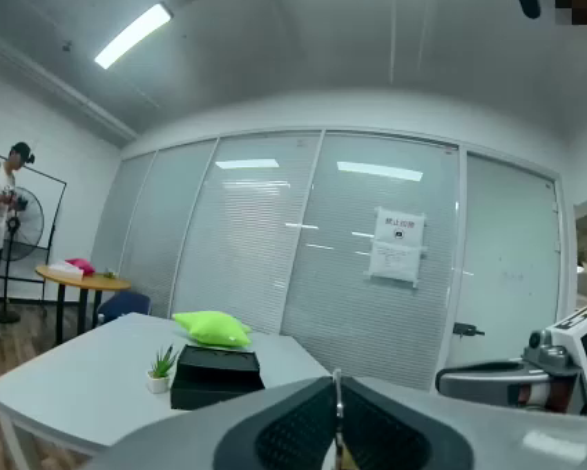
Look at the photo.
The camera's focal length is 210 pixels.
When you look at this photo, can you tell me which of the two, the point at (376,252) or the point at (225,183), is positioned farther away from the camera that took it?
the point at (225,183)

Figure out the depth difference between the point at (292,219) and the closer point at (430,293)
Round it.
0.5 m

Is it the case that the point at (308,297) lies farther from the camera than the point at (258,261)? Return a boolean.
false

the depth at the point at (446,255)? Round it.
1.1 m

What is the Euclidean distance between the point at (376,252) and the point at (430,293)? Round it.
0.4 m

distance from the point at (258,261) to the point at (292,219)? Round it.
0.4 m

how far is the point at (308,297) from the point at (225,183) in real life
Round it.
1.3 m

